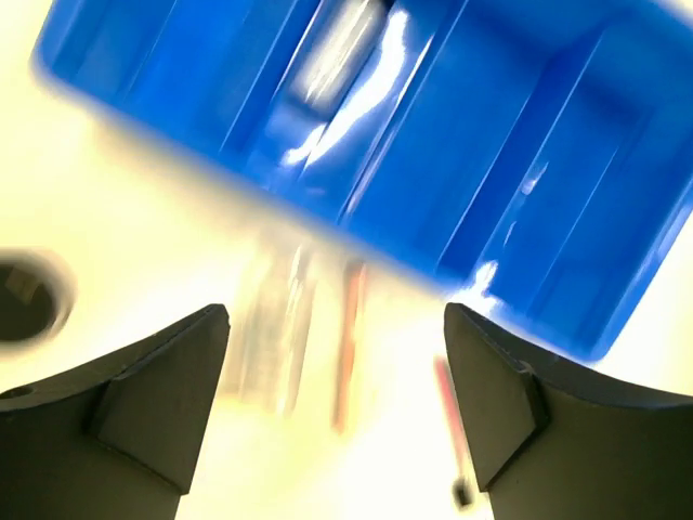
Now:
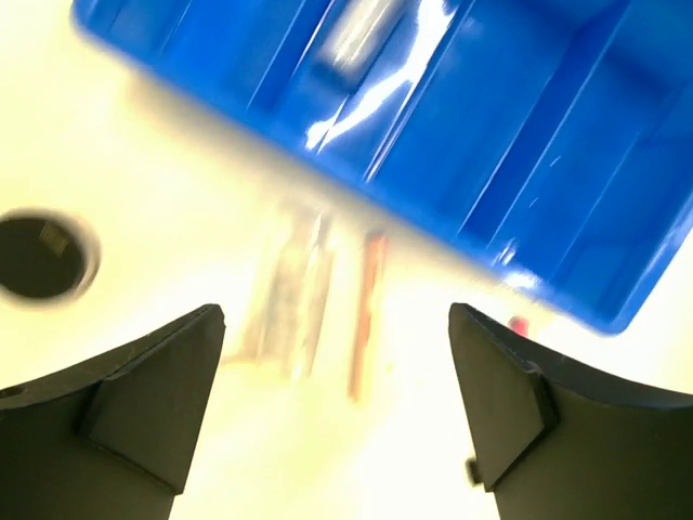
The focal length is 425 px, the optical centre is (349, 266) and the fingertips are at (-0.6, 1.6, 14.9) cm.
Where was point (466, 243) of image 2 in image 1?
[444, 278]
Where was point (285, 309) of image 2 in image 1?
[267, 343]
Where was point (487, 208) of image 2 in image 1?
[466, 236]
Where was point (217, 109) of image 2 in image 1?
[186, 154]
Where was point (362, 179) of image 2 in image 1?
[340, 211]
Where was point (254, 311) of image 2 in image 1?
[235, 347]
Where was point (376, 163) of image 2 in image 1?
[355, 192]
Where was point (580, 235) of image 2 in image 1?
[558, 260]
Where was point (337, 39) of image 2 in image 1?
[309, 74]
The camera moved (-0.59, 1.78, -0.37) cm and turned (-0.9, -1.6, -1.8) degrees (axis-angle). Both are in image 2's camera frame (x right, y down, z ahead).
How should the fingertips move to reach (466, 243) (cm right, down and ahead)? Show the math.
Same point in image 1: (444, 278)
Lens distortion: small
Without the rotation = (444, 278) rotated by (0.9, 1.6, 1.8) degrees = (456, 275)
Shift in y = 275 - 243 = 32 px
Pixels from centre = 275 - 266 = 9 px
Depth = (focal length * move down - pixels from centre * move ahead) / shift = (425 * 1.78 - 9 * (-0.37)) / 32 = (756.5 - (-3.33)) / 32 = 759.83 / 32 = 23.7 cm
Right of the camera = (x - centre x) * depth / focal length = (466 - 349) * 23.7 / 425 = 6.5 cm
Down from the camera = (y - centre y) * depth / focal length = (243 - 266) * 23.7 / 425 = -1.3 cm
Offset = (right, down, depth) - fingertips = (6.5, -1.3, 23.7) - (-0.6, 1.6, 14.9) = (7.1, -2.9, 8.8) cm
Would closing now pinch that exact spot? no
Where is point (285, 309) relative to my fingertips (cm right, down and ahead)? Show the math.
Same point in image 1: (267, 343)
Lens distortion: small
Without the rotation = (267, 343) rotated by (0.9, 1.6, 1.8) degrees = (277, 333)
Shift in y = 333 - 309 = 24 px
Pixels from centre = 333 - 266 = 67 px
Depth = (focal length * move down - pixels from centre * move ahead) / shift = (425 * 1.78 - 67 * (-0.37)) / 24 = (756.5 - (-24.79)) / 24 = 781.29 / 24 = 32.6 cm
Right of the camera = (x - centre x) * depth / focal length = (285 - 349) * 32.6 / 425 = -4.9 cm
Down from the camera = (y - centre y) * depth / focal length = (309 - 266) * 32.6 / 425 = 3.3 cm
Offset = (right, down, depth) - fingertips = (-4.9, 3.3, 32.6) - (-0.6, 1.6, 14.9) = (-4.3, 1.7, 17.7) cm
Would closing now pinch that exact spot? no
